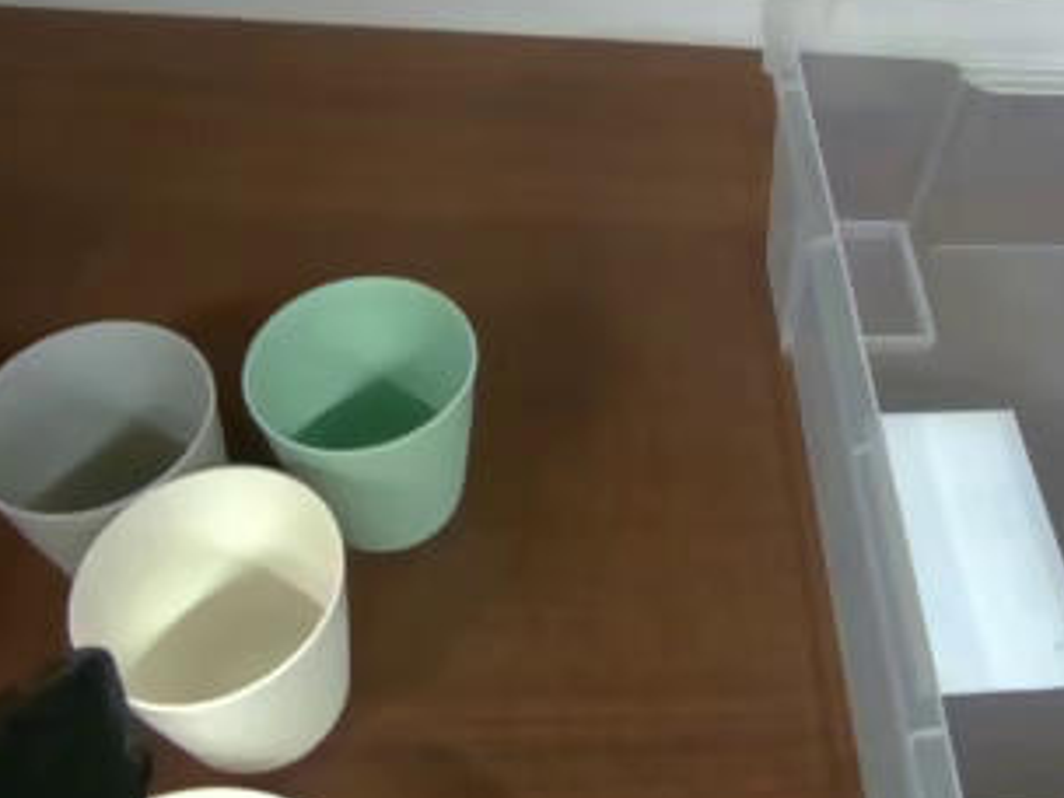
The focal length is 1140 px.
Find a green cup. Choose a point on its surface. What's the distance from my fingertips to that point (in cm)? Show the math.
Where the fingertips would meet: pixel (679, 705), depth ≈ 9.5 cm
Green cup: pixel (365, 351), depth ≈ 42.4 cm
Ahead = object depth − fingertip depth = 42.4 − 9.5 = 32.9 cm
Right of the fingertips ≈ -12.0 cm
Down from the fingertips ≈ -1.6 cm
Distance = √(ahead² + right² + down²) = √(32.9² + (-12.0)² + (-1.6)²) = 35.1 cm
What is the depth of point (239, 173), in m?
0.559
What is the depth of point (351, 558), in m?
0.427
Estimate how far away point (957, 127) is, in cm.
52.2
